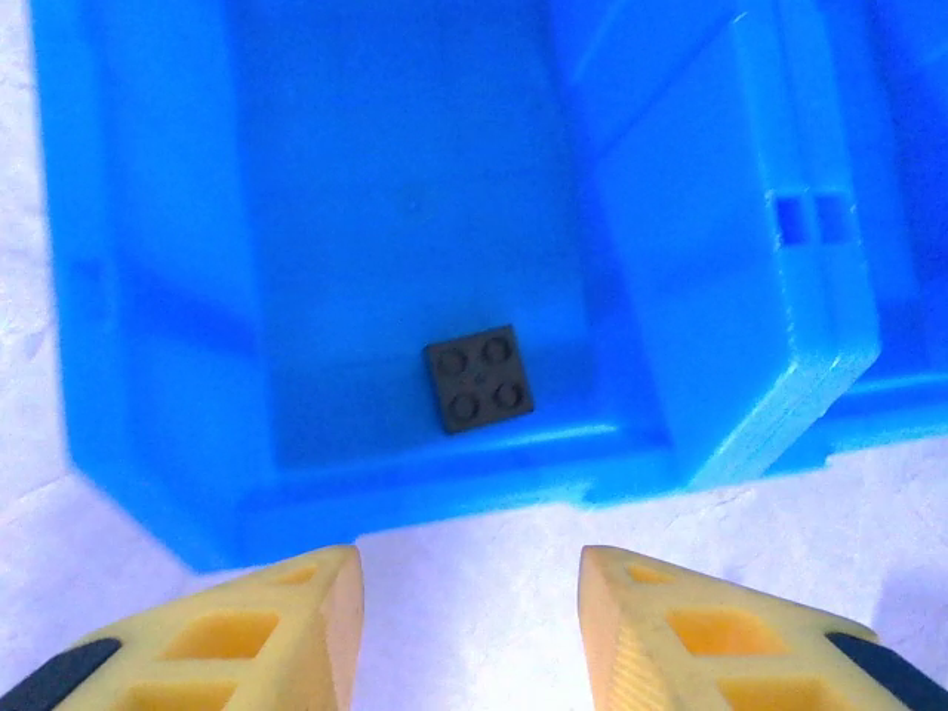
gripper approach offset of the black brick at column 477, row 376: 4 inches.
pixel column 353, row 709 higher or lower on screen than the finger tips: Lower.
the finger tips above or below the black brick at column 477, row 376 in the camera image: Below.
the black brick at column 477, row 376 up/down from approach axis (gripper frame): Down: 1 inch.
